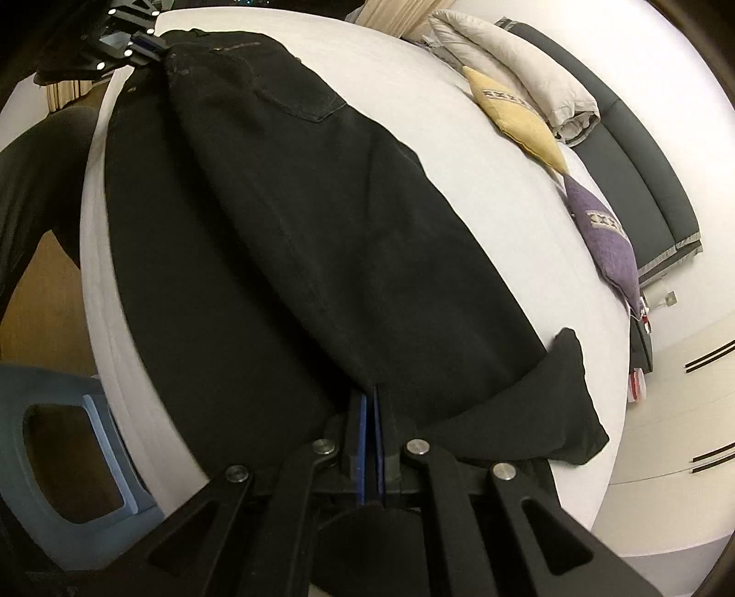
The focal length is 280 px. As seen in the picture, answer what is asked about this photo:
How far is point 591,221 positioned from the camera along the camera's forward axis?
68.7 cm

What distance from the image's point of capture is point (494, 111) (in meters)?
0.678

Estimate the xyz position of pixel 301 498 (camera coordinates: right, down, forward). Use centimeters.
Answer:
(-1.8, 4.9, 6.4)

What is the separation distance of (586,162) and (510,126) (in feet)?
3.871

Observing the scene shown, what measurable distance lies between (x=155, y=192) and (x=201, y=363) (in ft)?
0.470

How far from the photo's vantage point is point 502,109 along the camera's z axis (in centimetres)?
67.4

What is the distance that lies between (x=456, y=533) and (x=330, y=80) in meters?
0.612

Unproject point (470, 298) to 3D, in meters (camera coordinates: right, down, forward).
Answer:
(0.091, -0.017, 0.236)

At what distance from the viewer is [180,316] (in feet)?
0.501

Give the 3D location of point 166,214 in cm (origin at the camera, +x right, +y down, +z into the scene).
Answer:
(-14.8, -7.7, 16.3)

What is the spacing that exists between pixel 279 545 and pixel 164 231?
0.666 feet

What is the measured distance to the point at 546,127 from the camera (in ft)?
2.466

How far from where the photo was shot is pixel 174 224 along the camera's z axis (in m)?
0.163

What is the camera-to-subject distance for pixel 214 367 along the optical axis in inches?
6.11

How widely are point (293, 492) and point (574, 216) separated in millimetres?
1096

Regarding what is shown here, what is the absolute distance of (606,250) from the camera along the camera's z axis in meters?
0.649

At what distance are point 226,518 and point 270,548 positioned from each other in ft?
0.055

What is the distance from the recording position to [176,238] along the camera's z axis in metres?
0.161
